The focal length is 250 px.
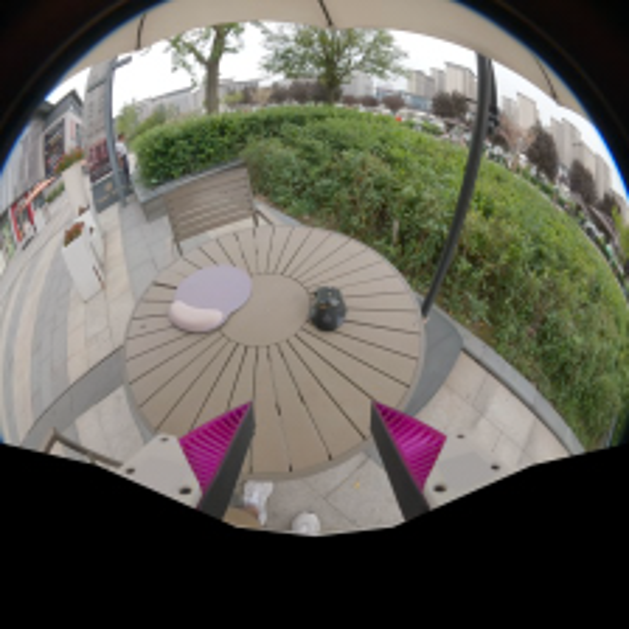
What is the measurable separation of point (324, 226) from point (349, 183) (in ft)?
1.603

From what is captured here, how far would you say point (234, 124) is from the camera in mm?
2636

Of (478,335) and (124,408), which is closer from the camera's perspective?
(124,408)

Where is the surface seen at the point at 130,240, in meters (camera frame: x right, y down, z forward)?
(-2.252, -0.899, 2.259)

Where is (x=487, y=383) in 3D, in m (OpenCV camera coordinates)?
(1.150, 0.465, 1.291)

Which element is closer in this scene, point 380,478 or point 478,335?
point 380,478

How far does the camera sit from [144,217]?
2.615 m

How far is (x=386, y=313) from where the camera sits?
2.005ft

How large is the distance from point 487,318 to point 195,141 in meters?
3.897

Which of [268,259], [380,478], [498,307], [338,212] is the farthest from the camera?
[338,212]

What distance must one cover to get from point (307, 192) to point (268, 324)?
2.228 meters

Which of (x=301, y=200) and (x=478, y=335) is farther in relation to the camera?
(x=301, y=200)

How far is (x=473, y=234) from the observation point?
135.1cm

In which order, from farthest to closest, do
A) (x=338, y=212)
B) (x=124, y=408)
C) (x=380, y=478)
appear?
(x=338, y=212), (x=124, y=408), (x=380, y=478)

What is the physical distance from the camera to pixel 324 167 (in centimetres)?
227.6

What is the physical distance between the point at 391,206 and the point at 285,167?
4.327 ft

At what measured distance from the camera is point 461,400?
122.9 centimetres

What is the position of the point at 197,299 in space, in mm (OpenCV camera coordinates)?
(-319, -40, 618)

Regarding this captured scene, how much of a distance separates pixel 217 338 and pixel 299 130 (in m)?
3.142

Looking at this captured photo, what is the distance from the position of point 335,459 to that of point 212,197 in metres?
1.293

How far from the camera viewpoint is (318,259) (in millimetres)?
747

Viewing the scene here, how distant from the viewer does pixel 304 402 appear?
1.513 ft

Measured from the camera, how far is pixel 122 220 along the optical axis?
2.684 m
